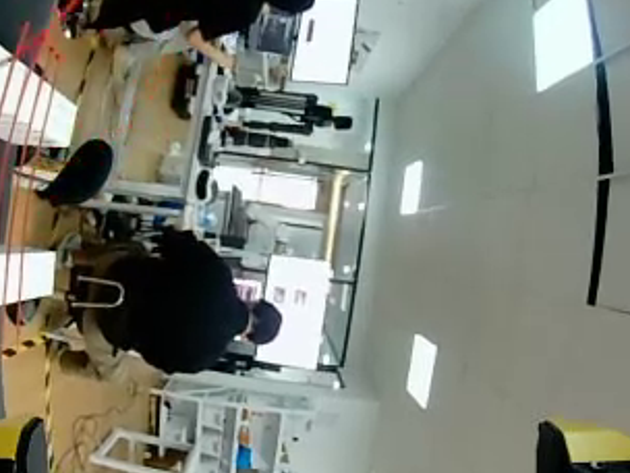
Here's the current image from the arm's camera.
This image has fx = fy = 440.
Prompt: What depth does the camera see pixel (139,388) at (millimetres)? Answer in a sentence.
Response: The distance from the camera to pixel (139,388) is 3861 mm.

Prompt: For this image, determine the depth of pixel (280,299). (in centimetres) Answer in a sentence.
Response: The estimated depth of pixel (280,299) from the camera is 239.4 cm.

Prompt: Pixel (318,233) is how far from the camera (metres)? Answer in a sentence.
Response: The estimated depth of pixel (318,233) from the camera is 5.845 m.

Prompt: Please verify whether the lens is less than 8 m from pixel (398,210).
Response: yes

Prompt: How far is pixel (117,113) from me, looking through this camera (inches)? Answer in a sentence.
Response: Seen from the camera, pixel (117,113) lies at a depth of 101.4 in.

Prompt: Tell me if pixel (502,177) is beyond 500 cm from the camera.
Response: no

